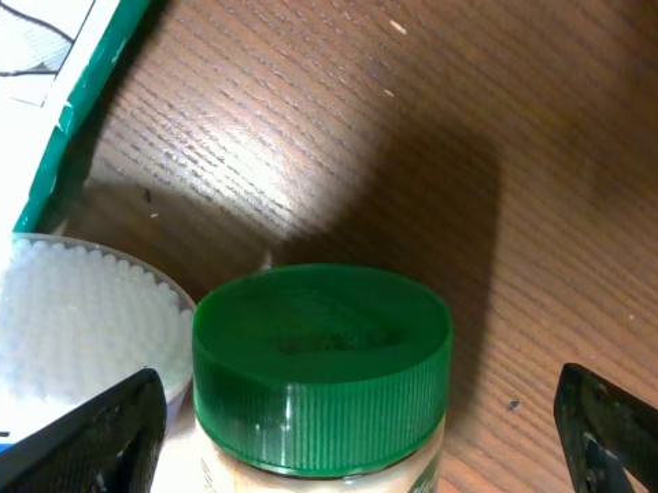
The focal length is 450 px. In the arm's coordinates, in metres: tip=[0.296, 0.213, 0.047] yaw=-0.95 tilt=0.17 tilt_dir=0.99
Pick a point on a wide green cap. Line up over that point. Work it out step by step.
Wide green cap: pixel (321, 337)
Where the gripper would land: (351, 407)
Offset right in the image ≈ -0.008 m
Offset up in the image ≈ 0.011 m
Image right, in the arm's axes = (cos(yaw), sin(yaw)) = (cos(-0.95), sin(-0.95)) = (0.582, -0.813)
Image up, in the arm's axes = (-sin(yaw), cos(yaw)) = (0.813, 0.582)
Move = offset right × image right + offset up × image up = -0.008 × (0.582, -0.813) + 0.011 × (0.813, 0.582) = (0.004, 0.013) m
New position = tip + move = (0.296, 0.213) + (0.004, 0.013) = (0.300, 0.226) m
Distance to move = √(0.004² + 0.013²) = 0.014 m
Lined up to begin with (within 0.02 m)? 0.014 < 0.02, so yes
